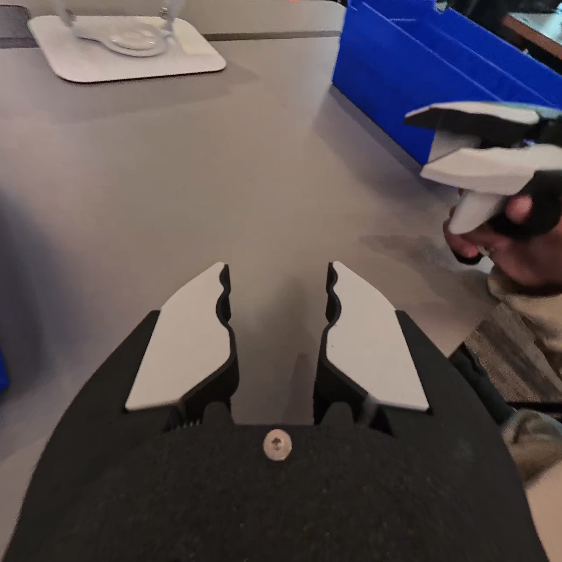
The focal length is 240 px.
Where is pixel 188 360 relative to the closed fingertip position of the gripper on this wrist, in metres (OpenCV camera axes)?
(-0.027, 0.033, -0.072)

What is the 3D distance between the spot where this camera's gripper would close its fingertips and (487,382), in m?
0.453

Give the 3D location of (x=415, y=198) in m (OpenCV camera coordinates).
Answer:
(0.179, -0.109, 0.313)

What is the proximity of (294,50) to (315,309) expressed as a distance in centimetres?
51.7

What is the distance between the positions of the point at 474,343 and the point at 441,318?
1156 millimetres

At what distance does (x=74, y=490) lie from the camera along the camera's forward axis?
0.151ft

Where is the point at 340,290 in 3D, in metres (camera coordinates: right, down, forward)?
(0.026, 0.004, 0.102)

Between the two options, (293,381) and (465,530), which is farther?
(293,381)

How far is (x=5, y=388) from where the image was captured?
146 millimetres

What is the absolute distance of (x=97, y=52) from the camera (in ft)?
1.045

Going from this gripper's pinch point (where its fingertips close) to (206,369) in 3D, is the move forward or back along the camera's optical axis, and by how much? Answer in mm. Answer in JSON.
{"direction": "back", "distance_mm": 75}

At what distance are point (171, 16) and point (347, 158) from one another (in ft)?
1.139

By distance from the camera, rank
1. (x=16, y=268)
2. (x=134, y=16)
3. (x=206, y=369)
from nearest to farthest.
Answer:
(x=206, y=369) < (x=16, y=268) < (x=134, y=16)

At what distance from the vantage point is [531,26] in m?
1.047

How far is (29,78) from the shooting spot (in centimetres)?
27.7

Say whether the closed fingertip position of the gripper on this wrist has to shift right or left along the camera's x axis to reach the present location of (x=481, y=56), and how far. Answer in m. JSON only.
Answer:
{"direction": "right", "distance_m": 0.327}

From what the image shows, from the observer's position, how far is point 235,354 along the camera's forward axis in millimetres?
75

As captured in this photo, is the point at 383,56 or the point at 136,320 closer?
the point at 136,320

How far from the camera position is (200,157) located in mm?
272

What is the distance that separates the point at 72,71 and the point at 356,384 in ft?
1.504

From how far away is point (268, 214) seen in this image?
25.3 cm

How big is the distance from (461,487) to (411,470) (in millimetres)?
11

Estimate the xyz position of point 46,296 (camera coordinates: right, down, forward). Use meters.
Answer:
(-0.175, 0.012, 0.176)

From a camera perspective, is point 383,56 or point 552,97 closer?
point 383,56

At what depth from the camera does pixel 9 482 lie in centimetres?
13.0

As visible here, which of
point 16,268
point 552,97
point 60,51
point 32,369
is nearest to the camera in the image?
point 32,369

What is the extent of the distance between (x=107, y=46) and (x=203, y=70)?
125 mm
